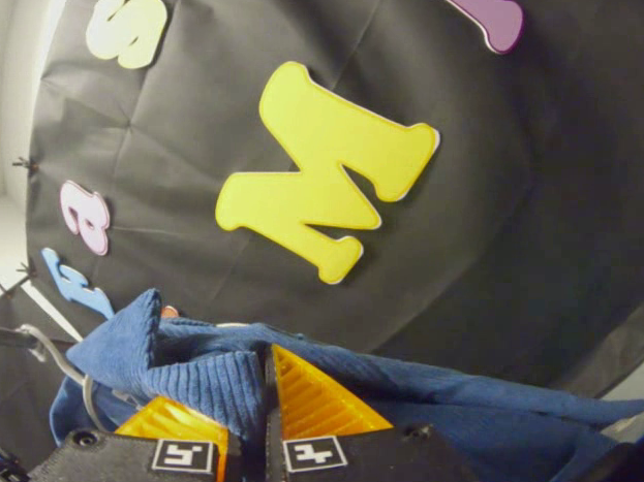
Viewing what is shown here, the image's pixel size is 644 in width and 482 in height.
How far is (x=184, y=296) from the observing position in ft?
2.46

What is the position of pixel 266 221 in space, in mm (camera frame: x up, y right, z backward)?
(40, -101, -599)

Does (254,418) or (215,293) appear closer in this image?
(254,418)

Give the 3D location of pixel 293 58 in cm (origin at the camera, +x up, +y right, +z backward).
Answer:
(33.4, -3.2, -46.7)

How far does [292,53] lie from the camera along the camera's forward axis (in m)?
0.46

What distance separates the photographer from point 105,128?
1.998 ft

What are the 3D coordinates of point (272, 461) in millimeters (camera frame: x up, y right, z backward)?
(-63, -8, -65)

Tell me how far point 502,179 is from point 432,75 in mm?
214

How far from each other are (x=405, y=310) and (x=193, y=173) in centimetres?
51.2

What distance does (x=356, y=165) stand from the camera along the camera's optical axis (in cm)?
52.0

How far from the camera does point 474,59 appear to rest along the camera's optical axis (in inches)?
16.18

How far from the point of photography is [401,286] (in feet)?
2.00

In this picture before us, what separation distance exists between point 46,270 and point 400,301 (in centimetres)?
119.5

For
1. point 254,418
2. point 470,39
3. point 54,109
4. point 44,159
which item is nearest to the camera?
point 254,418

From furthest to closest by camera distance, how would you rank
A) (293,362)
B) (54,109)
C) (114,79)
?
(54,109) → (114,79) → (293,362)

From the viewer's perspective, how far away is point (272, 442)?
0.239ft

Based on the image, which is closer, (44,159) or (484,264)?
(484,264)

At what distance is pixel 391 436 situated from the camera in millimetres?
72

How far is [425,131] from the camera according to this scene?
1.559ft

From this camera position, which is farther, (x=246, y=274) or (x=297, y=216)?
(x=246, y=274)

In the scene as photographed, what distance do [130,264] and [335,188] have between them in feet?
1.91

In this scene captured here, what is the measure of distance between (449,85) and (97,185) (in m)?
0.80

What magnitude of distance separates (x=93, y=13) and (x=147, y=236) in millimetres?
664
